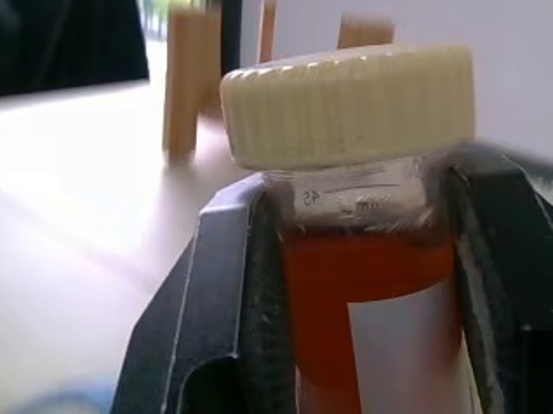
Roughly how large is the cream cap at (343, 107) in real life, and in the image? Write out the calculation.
Physical size ≈ 3.0 cm
Edge pixels: (227, 124), (473, 89)
Apparent size = √((473 - 227)² + (124 - 89)²) = 248 px
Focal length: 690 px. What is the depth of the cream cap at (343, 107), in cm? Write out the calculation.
Depth = focal length · physical size / apparent size = 690 · 3.0 / 248 = 8.3 cm
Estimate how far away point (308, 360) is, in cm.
9.3
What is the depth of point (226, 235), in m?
0.09
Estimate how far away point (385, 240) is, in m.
0.09
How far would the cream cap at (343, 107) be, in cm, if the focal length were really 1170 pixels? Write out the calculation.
Depth = focal length · physical size / apparent size = 1170 · 3.0 / 248 = 14.2 cm
